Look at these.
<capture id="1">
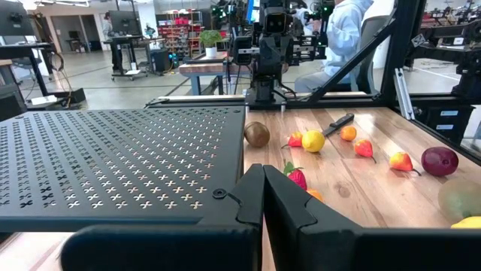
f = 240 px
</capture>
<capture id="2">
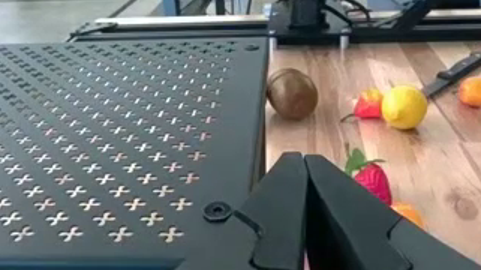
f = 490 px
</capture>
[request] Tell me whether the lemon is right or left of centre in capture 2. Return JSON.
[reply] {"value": "right"}
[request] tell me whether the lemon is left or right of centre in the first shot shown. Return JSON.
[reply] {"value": "right"}
